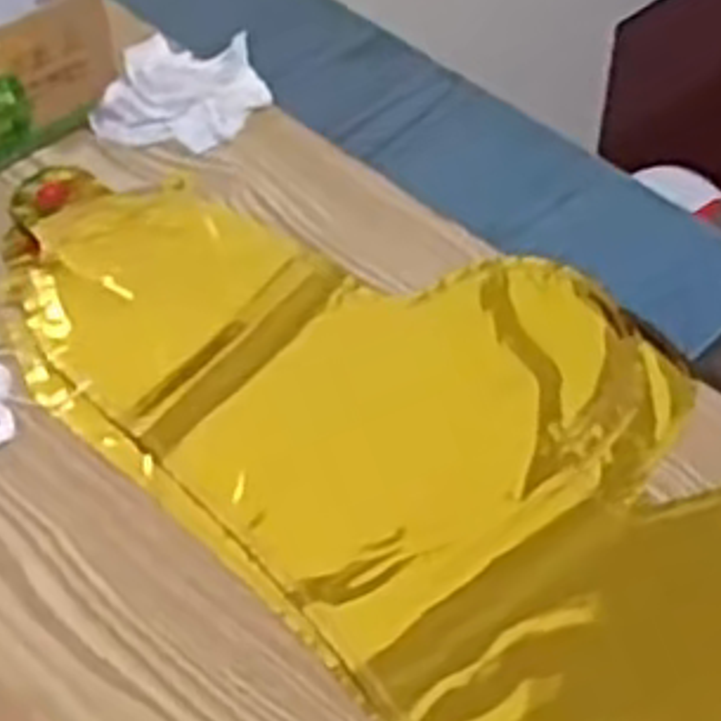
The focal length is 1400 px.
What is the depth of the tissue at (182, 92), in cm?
65.2
